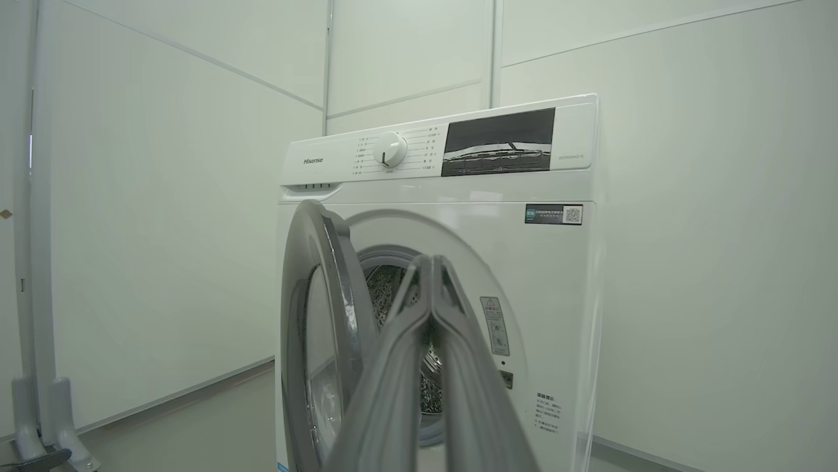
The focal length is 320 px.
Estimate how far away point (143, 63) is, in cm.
75.9
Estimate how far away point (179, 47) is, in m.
0.810
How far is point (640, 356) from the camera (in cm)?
69.3
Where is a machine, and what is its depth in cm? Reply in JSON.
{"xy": [469, 187], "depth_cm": 33.9}
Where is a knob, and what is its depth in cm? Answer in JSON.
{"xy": [391, 145], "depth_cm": 38.2}
